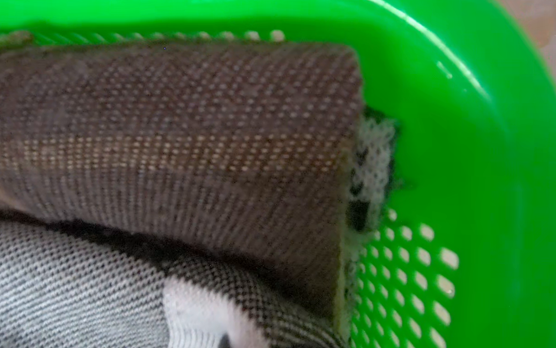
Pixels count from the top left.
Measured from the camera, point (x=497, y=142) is 3.2 in away.
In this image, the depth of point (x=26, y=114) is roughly 2.8 in.
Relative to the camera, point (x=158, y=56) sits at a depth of 2.8 in.
